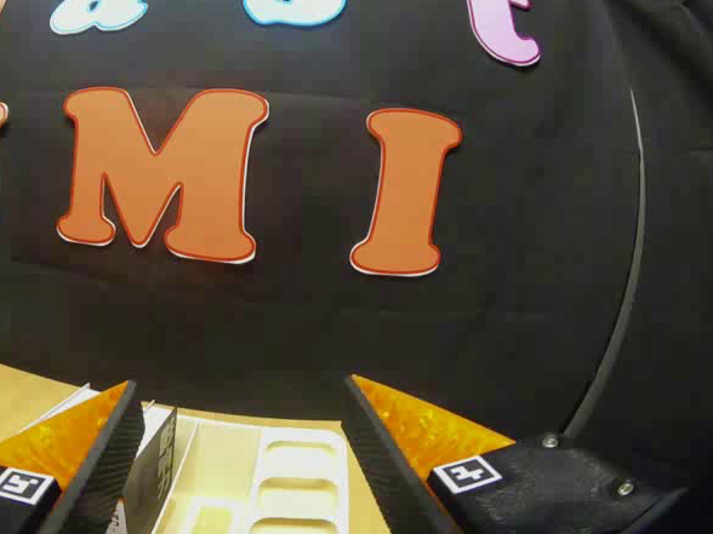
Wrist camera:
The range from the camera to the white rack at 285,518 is 0.304m.
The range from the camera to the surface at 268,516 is 0.301m.
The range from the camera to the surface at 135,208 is 0.539m.
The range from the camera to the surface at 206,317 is 0.620m.
